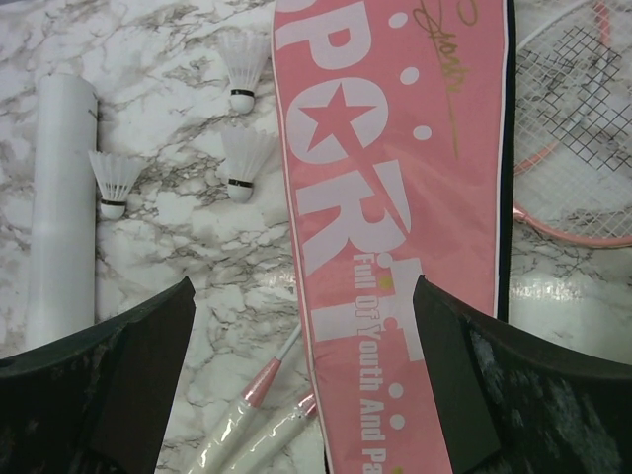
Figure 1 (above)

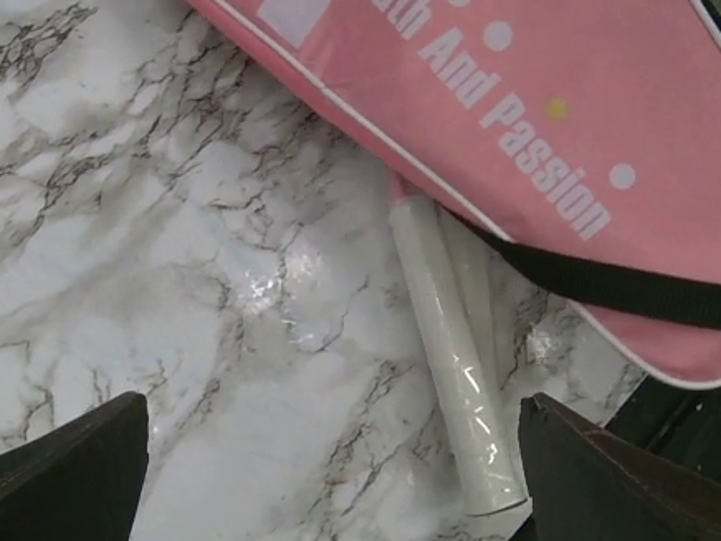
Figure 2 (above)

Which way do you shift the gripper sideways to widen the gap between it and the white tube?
Left.

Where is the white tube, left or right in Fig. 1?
Left.

